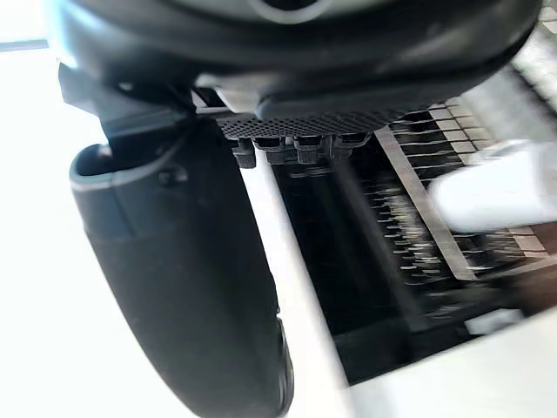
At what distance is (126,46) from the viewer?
4.2cm

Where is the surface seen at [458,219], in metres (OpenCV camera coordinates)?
(0.223, 0.009, 0.342)

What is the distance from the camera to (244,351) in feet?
0.226

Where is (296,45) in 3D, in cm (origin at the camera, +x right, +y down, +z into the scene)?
(0.2, -2.6, 4.2)

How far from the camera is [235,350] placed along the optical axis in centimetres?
6.7

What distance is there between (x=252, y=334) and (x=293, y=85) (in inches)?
2.35

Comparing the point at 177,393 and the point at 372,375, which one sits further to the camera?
the point at 372,375

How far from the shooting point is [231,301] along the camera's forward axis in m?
0.062

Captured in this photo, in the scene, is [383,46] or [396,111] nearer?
[383,46]

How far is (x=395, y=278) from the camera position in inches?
12.06

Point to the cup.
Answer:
[493, 192]

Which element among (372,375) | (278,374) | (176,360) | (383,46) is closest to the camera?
(383,46)

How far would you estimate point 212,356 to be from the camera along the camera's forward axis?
0.213 feet

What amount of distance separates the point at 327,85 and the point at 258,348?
6.6cm

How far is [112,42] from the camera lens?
0.042 m

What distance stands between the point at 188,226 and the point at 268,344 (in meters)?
0.046

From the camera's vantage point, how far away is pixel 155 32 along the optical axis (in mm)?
40
